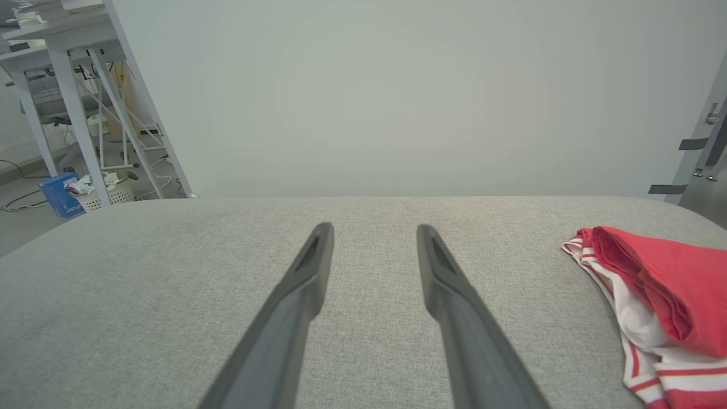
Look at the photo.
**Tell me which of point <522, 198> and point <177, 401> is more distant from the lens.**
Point <522, 198>

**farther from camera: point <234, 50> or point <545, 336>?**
Point <234, 50>

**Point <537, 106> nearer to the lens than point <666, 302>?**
Nope

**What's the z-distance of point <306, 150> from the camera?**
70.2cm

